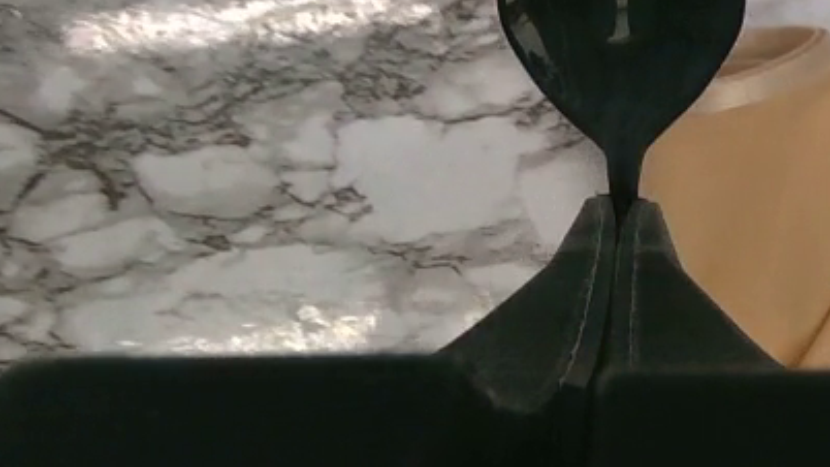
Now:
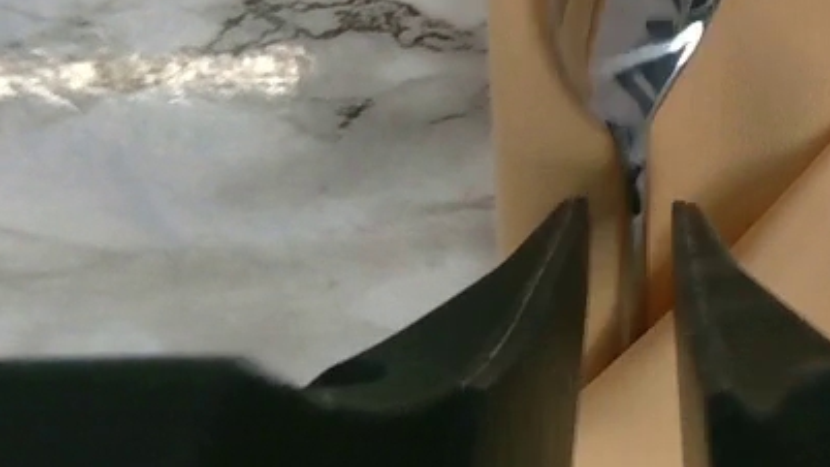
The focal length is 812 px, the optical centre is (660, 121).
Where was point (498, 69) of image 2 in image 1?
hidden
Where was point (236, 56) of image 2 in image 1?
hidden
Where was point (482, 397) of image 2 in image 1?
on the gripper
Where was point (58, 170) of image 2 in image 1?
hidden
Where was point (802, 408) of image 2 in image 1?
on the gripper
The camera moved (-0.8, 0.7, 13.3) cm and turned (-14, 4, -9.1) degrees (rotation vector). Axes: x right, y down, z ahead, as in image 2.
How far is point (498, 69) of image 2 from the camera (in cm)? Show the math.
In image 1: hidden, so can't triangulate
Depth by eye ≈ 14.3 cm
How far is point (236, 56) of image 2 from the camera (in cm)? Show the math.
In image 1: hidden, so can't triangulate
Depth by eye ≈ 14.4 cm
